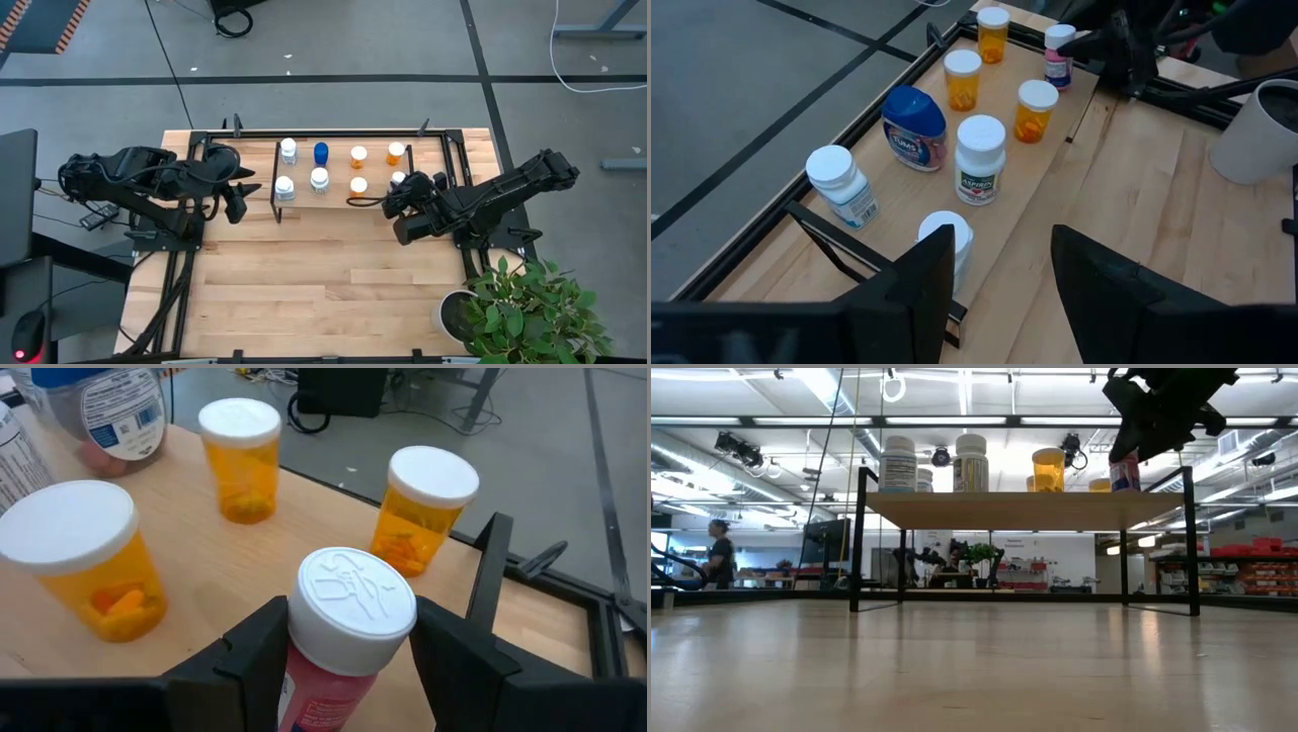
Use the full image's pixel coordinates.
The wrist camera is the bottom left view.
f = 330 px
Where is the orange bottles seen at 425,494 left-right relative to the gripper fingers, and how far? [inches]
right: 1.6in
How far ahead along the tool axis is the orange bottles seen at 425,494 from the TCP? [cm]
6.2cm
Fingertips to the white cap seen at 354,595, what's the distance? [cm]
1.5cm
